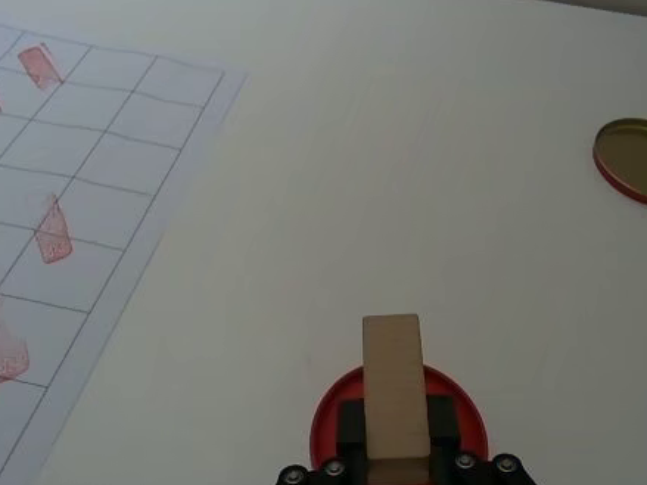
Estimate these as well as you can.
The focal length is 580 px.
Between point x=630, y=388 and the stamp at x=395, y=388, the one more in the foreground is the stamp at x=395, y=388.
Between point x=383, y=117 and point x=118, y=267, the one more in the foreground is point x=118, y=267.
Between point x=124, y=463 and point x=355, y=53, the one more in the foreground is point x=124, y=463.
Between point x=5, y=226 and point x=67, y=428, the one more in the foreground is point x=67, y=428.
